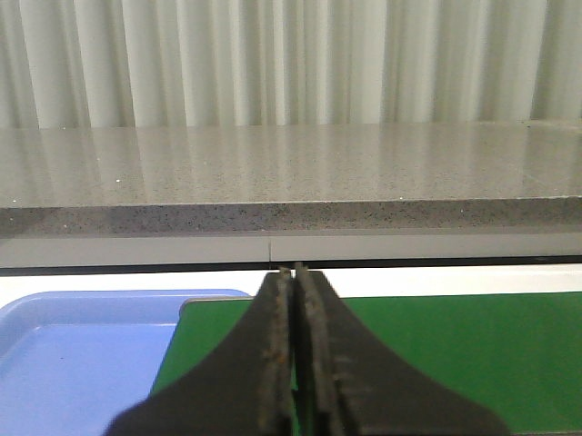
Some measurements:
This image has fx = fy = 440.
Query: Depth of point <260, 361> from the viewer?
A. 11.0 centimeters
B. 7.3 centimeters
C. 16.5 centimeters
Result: B
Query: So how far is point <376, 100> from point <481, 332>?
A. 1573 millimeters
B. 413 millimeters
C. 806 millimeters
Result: C
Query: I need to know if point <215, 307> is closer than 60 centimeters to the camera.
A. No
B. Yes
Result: B
